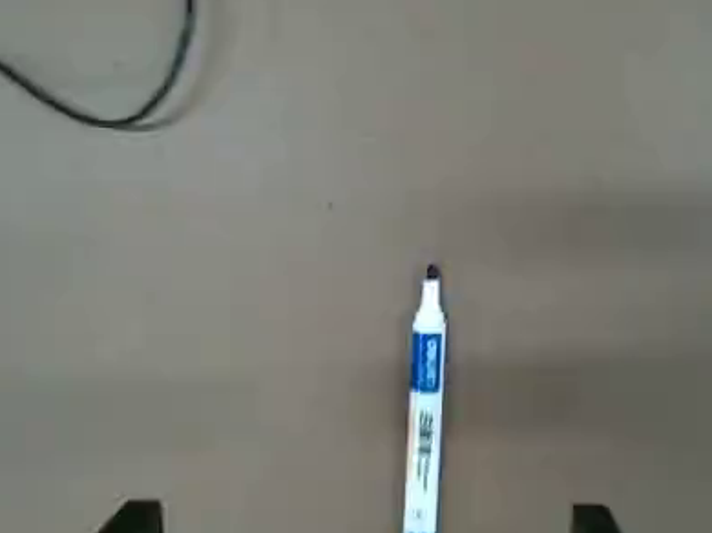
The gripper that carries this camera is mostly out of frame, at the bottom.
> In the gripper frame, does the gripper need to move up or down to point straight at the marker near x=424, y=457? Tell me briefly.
You'd move down.
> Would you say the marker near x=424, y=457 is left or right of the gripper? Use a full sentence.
Relative to the end effector, the marker near x=424, y=457 falls on the right.
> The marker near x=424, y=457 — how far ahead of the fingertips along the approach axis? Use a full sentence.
Counting only the direction the gripper points, the marker near x=424, y=457 is ahead of the jaw tips by 6.6 in.
